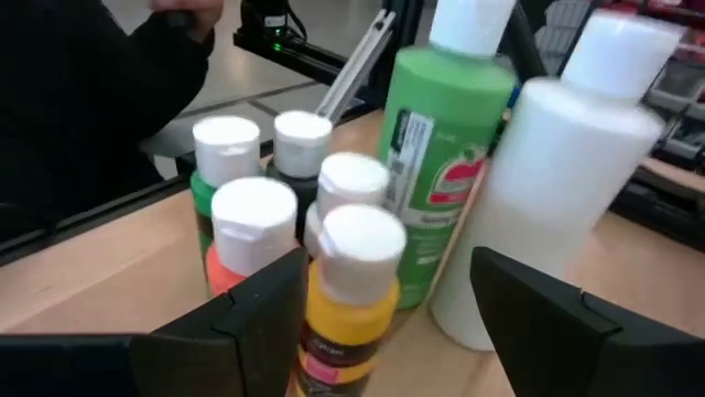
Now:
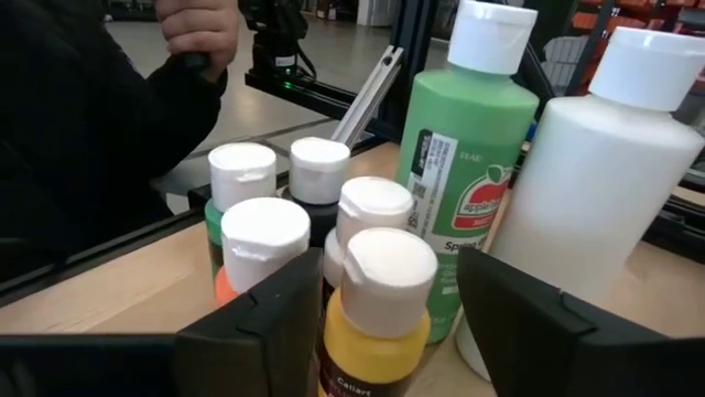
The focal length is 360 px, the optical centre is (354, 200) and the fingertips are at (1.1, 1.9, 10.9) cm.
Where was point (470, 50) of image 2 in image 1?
[451, 31]
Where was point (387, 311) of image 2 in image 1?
[359, 283]
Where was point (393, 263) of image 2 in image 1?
[366, 238]
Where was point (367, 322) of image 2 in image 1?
[341, 292]
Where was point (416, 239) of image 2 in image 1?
[390, 216]
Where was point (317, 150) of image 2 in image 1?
[300, 125]
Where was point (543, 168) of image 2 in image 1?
[515, 151]
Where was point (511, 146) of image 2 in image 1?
[486, 127]
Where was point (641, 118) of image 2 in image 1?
[608, 105]
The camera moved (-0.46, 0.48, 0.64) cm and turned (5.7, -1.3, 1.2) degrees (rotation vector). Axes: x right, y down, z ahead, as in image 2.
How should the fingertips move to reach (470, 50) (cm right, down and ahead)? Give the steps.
Match in image 1: (451, 31)
Lens distortion: small
Without the rotation = (451, 31) rotated by (-5.7, 1.3, -1.2) degrees = (453, 70)
Shift in y = 70 - 50 = 20 px
Pixels from centre = 70 - 200 = -130 px
Depth = (focal length * move down - pixels from centre * move ahead) / shift = (360 * 0.48 - (-130) * 0.64) / 20 = (172.8 - (-83.2)) / 20 = 256 / 20 = 12.8 cm
Right of the camera = (x - centre x) * depth / focal length = (470 - 354) * 12.8 / 360 = 4.1 cm
Down from the camera = (y - centre y) * depth / focal length = (50 - 200) * 12.8 / 360 = -5.3 cm
Offset = (right, down, depth) - fingertips = (4.1, -5.3, 12.8) - (1.1, 1.9, 10.9) = (3.0, -7.2, 1.9) cm
If I closed now, would that point be between the fingertips? no
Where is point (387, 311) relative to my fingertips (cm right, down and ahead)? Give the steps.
Match in image 1: (359, 283)
Lens distortion: small
Without the rotation = (359, 283) rotated by (-5.7, 1.3, -1.2) degrees = (370, 322)
Shift in x = 370 - 387 = -17 px
Pixels from centre = 370 - 354 = 16 px
Depth = (focal length * move right - pixels from centre * move ahead) / shift = (360 * (-0.46) - 16 * 0.64) / (-17) = (-165.6 - 10.24) / (-17) = -175.84 / (-17) = 10.3 cm
Right of the camera = (x - centre x) * depth / focal length = (387 - 354) * 10.3 / 360 = 0.9 cm
Down from the camera = (y - centre y) * depth / focal length = (311 - 200) * 10.3 / 360 = 3.2 cm
Offset = (right, down, depth) - fingertips = (0.9, 3.2, 10.3) - (1.1, 1.9, 10.9) = (-0.2, 1.3, -0.6) cm
If I closed now, would that point be between the fingertips? maybe
